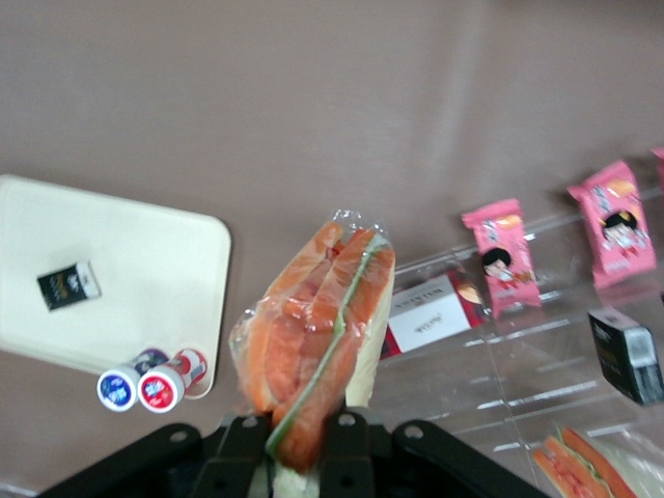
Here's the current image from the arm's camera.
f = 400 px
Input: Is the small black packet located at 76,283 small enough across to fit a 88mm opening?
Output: yes
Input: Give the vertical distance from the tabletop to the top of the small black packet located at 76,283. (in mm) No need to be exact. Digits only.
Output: 31
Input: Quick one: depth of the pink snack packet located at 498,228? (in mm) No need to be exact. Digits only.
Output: 421
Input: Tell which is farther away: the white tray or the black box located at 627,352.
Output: white tray
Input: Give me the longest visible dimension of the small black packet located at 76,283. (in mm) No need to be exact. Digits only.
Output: 74
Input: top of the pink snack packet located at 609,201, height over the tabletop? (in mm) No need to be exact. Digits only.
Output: 67
